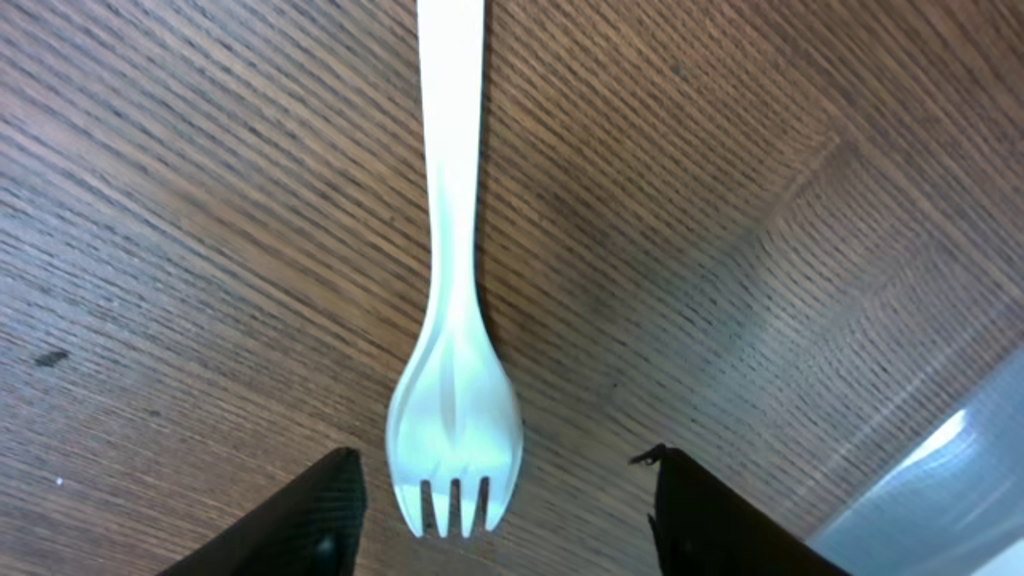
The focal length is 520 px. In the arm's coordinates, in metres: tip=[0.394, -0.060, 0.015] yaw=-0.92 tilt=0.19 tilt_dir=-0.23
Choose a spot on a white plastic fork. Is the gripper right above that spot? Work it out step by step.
White plastic fork: pixel (453, 410)
Where the gripper would land: (494, 409)
Offset right in the image ~ -0.009 m
Offset up in the image ~ 0.001 m
Image right, in the arm's axes = (cos(yaw), sin(yaw)) = (cos(-0.92), sin(-0.92)) = (0.606, -0.796)
Image up, in the arm's axes = (-sin(yaw), cos(yaw)) = (0.796, 0.606)
Move = offset right * image right + offset up * image up = -0.009 * (0.606, -0.796) + 0.001 * (0.796, 0.606) = (-0.005, 0.008) m
New position = tip + move = (0.394, -0.060) + (-0.005, 0.008) = (0.389, -0.052) m
Length of the move = sqrt((-0.005)**2 + 0.008**2) = 0.009 m
Lined up (within 0.02 m)? 0.009 < 0.02, so yes
